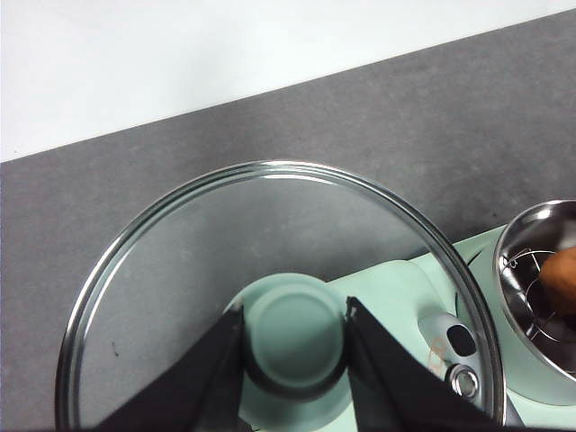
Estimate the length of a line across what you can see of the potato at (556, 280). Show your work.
Real size ≈ 5.6 cm
Endpoints: (556, 251), (556, 313)
Apparent size = 313 − 251 = 62 px
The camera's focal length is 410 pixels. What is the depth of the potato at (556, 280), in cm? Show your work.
Distance from the camera = focal length × real size / apparent size = 410 × 5.6 / 62 = 37.0 cm
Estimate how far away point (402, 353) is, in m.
0.088
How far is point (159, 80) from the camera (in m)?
0.508
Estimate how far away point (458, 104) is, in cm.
58.1
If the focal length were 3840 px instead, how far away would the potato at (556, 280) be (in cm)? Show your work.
Distance from the camera = focal length × real size / apparent size = 3840 × 5.6 / 62 = 346.8 cm
